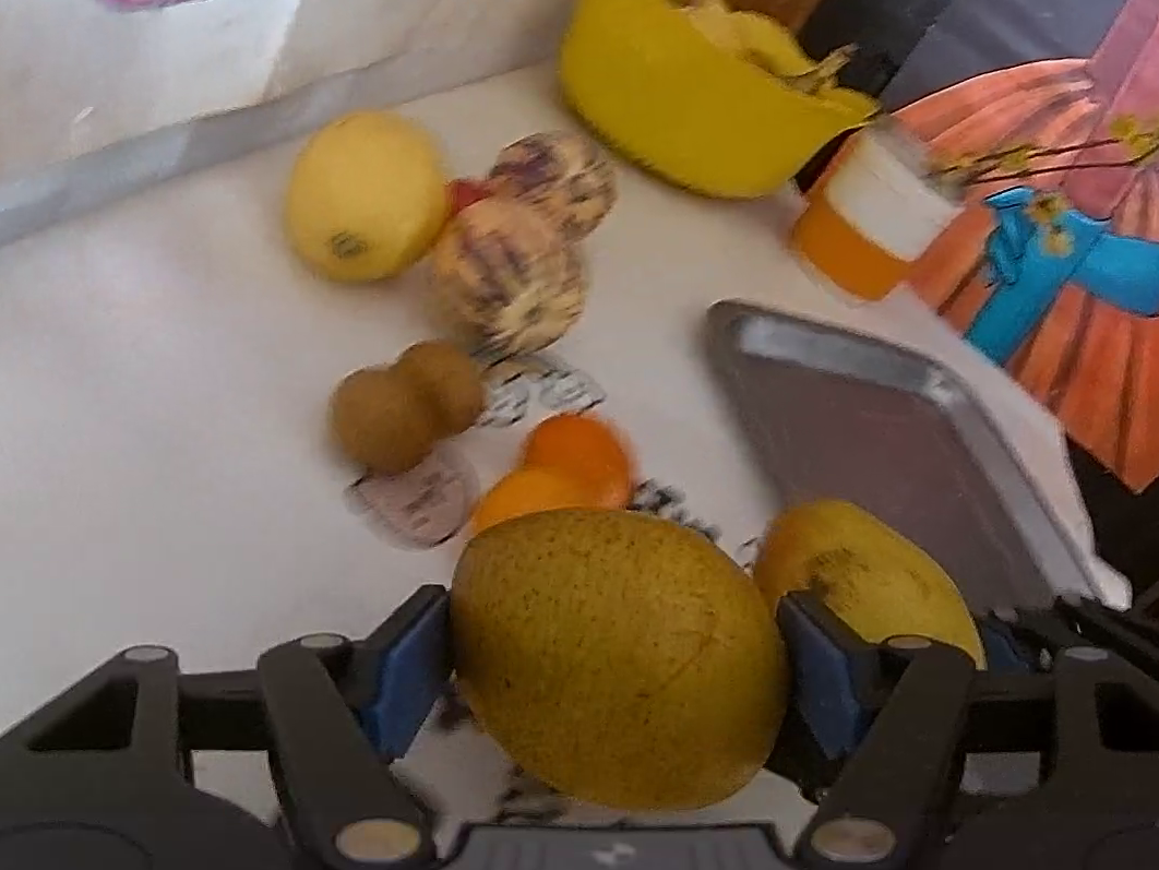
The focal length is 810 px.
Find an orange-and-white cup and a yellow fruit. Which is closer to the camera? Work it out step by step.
Orange-and-white cup: pixel (879, 206), depth ≈ 46.2 cm
Yellow fruit: pixel (618, 651), depth ≈ 12.4 cm
Compare the depths: 12.4 < 46.2
Closer to the camera: yellow fruit
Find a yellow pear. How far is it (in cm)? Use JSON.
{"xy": [836, 551], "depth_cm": 18.0}
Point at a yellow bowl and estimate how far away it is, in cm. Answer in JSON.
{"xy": [678, 104], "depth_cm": 42.1}
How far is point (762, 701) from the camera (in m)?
0.13
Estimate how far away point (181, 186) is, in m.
0.24
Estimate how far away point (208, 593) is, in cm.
15.9
